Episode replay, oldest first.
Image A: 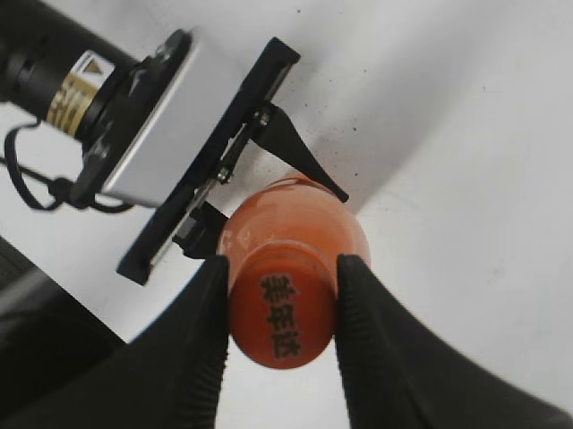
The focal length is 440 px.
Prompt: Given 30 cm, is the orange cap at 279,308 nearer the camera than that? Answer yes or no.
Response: yes

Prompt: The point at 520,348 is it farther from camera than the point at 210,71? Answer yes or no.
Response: yes

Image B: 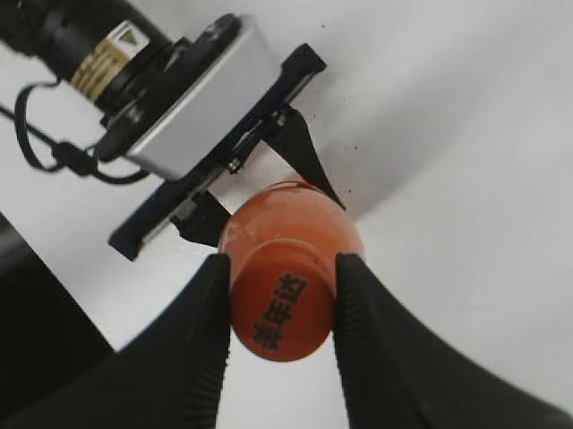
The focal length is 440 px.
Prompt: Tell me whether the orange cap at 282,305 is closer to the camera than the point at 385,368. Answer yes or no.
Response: no

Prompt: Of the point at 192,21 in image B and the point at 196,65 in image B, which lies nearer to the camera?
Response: the point at 196,65 in image B

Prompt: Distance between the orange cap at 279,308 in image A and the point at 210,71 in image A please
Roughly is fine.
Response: 10 cm

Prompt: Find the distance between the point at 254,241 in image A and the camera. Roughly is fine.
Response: 15 cm

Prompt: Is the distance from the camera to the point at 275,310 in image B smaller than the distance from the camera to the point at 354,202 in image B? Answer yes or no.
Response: yes

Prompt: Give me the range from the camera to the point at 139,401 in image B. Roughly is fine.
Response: 6 cm

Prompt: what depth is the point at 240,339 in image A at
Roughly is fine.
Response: 11 cm

